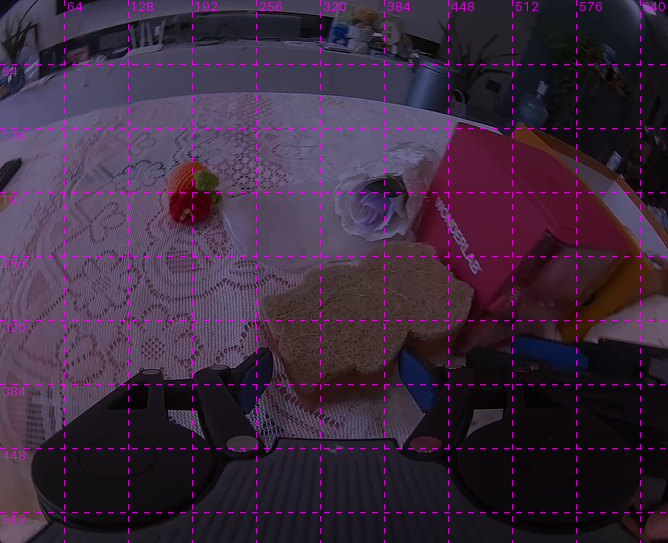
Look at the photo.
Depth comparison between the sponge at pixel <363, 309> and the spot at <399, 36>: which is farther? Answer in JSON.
{"value": "spot at <399, 36>"}

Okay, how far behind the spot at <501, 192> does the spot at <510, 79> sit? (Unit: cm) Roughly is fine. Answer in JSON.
{"value_cm": 161}

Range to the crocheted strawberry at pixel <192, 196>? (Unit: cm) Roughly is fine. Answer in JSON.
{"value_cm": 21}

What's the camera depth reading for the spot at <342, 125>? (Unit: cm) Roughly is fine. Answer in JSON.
{"value_cm": 40}

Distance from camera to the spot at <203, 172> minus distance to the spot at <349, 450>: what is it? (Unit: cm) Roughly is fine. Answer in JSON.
{"value_cm": 15}

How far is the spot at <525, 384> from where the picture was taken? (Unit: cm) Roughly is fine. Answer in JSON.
{"value_cm": 8}

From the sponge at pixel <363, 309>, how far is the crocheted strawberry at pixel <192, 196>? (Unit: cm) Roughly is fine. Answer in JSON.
{"value_cm": 16}

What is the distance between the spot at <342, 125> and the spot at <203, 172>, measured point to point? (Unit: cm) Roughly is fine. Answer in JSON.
{"value_cm": 25}

